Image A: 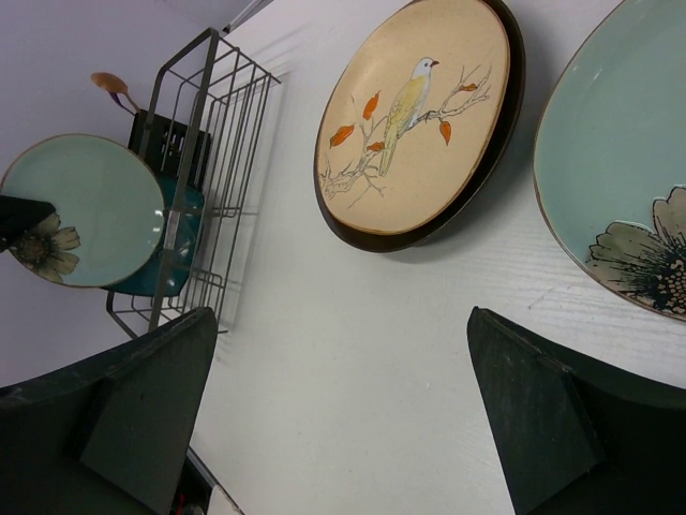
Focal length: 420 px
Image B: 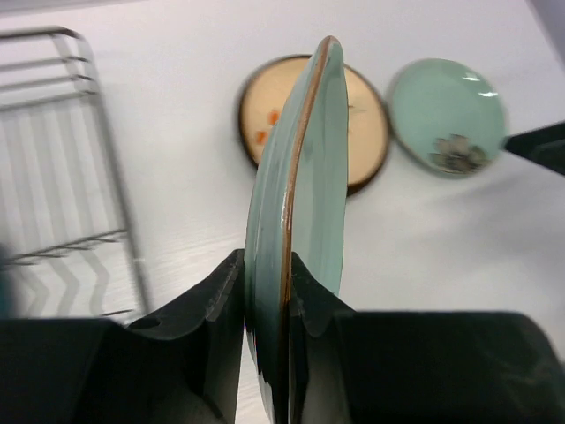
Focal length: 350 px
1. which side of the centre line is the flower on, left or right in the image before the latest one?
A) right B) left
B
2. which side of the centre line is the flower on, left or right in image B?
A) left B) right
B
